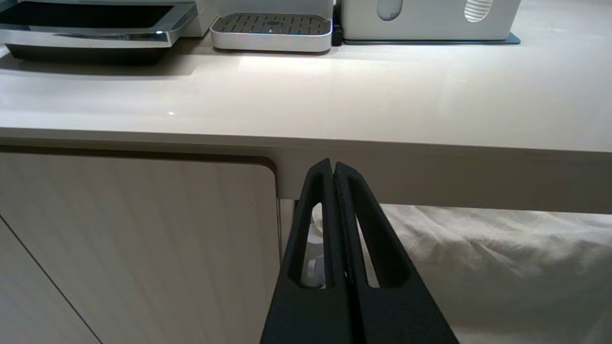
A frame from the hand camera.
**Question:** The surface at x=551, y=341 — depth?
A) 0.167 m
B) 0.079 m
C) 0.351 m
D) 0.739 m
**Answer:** D)

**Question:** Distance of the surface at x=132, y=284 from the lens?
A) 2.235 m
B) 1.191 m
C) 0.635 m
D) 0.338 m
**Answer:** C)

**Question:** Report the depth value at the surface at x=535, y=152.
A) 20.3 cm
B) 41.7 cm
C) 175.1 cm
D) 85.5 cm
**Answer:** B)

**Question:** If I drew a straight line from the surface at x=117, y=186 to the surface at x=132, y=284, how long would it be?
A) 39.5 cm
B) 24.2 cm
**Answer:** B)

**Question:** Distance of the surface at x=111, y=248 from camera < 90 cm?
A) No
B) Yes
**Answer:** B)

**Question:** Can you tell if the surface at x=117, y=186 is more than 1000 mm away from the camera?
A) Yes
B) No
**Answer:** B)

